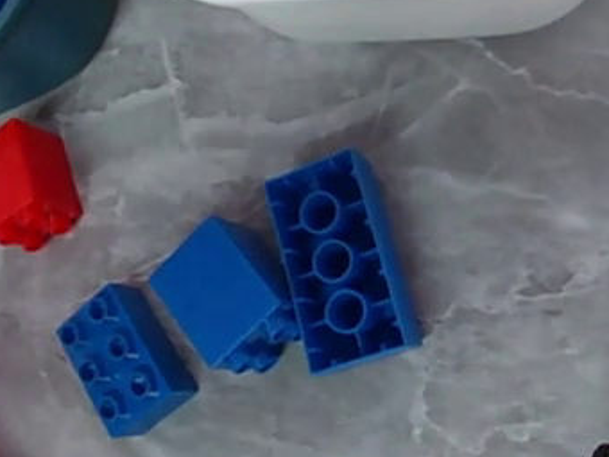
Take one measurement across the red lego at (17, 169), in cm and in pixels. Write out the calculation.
True size: about 5.3 cm
Opposite edges: (5, 123), (38, 248)
Size in the image = sqrt((38 - 5)^2 + (248 - 123)^2) = 129 px
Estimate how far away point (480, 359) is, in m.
0.219
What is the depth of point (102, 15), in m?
0.315
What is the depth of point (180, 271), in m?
0.239
